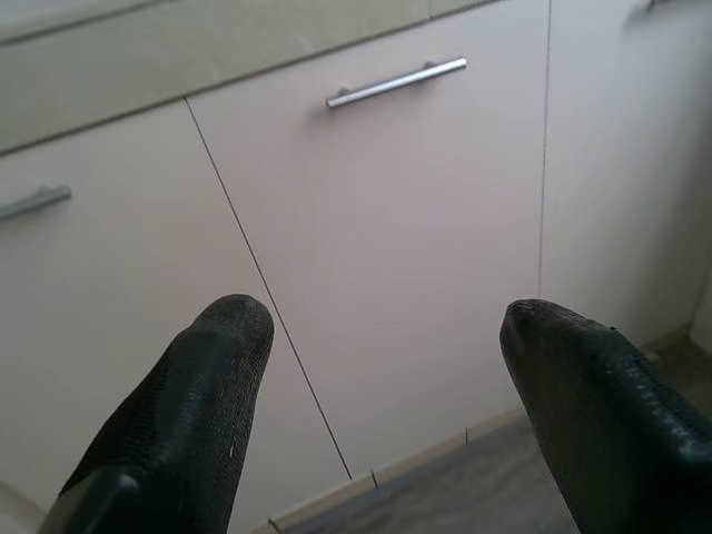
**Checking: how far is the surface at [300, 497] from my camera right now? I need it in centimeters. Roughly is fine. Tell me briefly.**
The z-distance from the camera to the surface at [300, 497] is 85 cm.

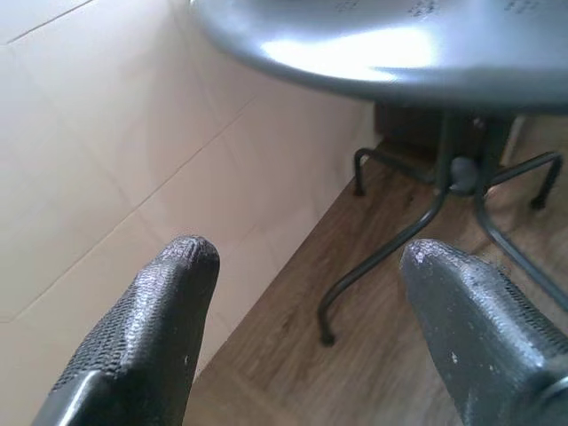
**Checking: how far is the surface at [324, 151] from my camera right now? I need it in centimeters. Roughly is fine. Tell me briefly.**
The z-distance from the camera to the surface at [324, 151] is 87 cm.

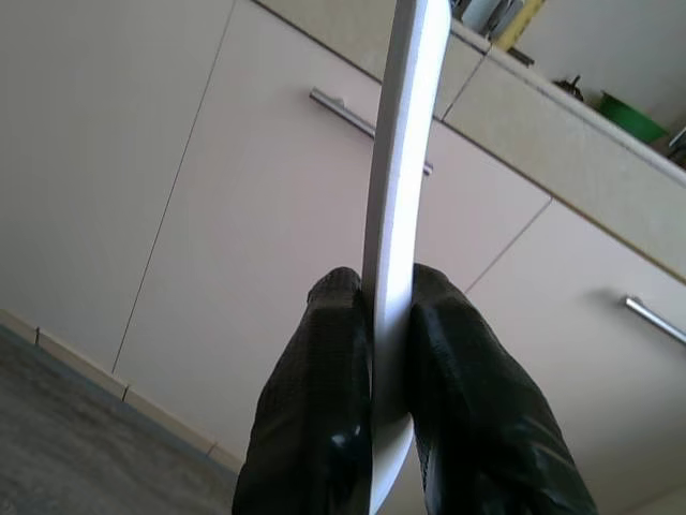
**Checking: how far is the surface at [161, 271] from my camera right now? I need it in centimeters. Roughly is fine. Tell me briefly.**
The z-distance from the camera to the surface at [161, 271] is 66 cm.

